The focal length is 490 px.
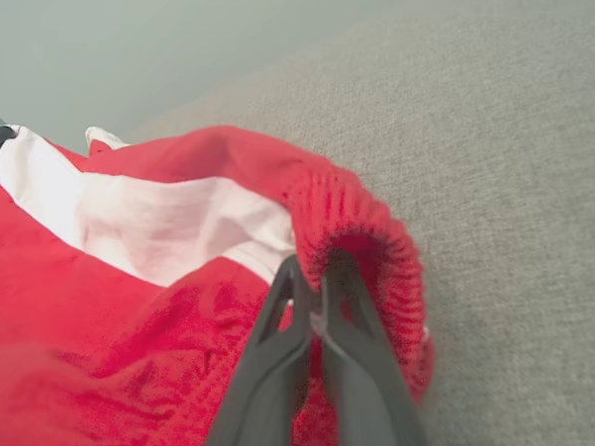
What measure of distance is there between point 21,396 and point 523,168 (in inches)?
6.39

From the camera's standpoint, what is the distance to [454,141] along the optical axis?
158 millimetres

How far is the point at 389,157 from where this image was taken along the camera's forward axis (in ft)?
0.559

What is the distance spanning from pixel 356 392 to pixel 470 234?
74mm

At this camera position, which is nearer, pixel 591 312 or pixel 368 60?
pixel 591 312

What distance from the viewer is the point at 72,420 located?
0.460 feet

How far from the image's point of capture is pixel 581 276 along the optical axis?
106 millimetres

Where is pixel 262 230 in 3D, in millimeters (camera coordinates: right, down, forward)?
(-10, 2, 139)

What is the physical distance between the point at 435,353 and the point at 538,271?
0.031 metres

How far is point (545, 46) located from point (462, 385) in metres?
0.125

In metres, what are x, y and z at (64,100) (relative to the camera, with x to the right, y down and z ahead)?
(-0.367, -0.195, 0.781)

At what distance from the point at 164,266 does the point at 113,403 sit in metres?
0.047

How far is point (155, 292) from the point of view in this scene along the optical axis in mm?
167

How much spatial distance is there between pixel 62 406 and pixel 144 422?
1.12 inches

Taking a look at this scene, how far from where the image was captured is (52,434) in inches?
5.46

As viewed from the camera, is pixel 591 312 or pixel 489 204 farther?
pixel 489 204

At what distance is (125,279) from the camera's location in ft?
0.588

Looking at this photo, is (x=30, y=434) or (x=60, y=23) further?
(x=60, y=23)

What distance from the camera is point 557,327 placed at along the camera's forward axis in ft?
0.335

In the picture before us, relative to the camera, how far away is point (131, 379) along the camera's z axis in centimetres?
14.2

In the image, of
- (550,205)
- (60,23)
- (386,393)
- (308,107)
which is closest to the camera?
(386,393)

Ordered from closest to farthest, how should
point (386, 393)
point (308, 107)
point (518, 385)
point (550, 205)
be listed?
point (386, 393) → point (518, 385) → point (550, 205) → point (308, 107)

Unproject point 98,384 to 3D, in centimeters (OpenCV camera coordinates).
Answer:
(-5.8, 4.7, 14.5)
